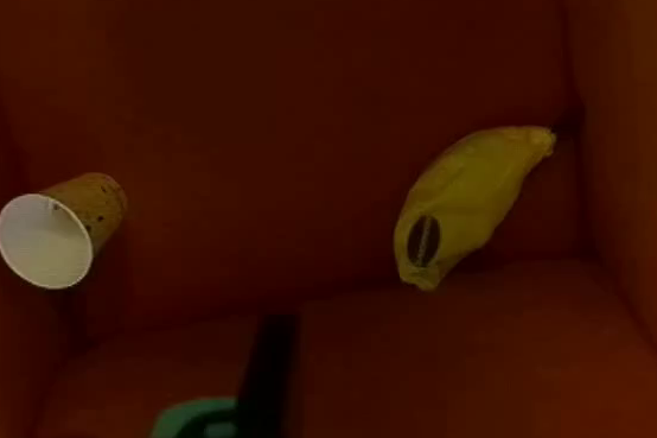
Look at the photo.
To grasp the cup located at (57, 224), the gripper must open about 113 millimetres.
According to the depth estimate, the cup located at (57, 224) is 777 millimetres from the camera.
